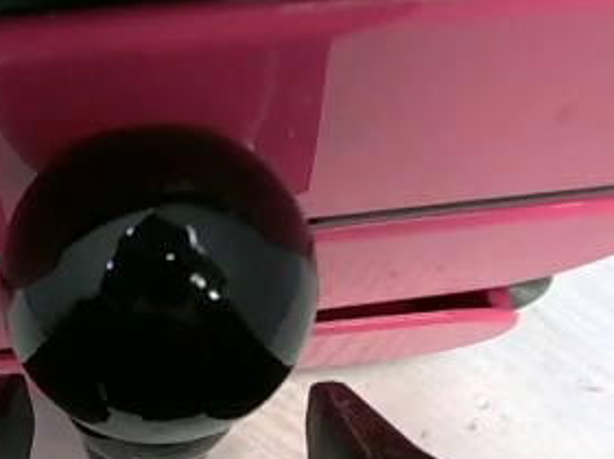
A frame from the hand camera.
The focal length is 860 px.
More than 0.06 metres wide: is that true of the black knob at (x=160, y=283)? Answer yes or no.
No
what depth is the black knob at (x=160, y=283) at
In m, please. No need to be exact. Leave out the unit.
0.07
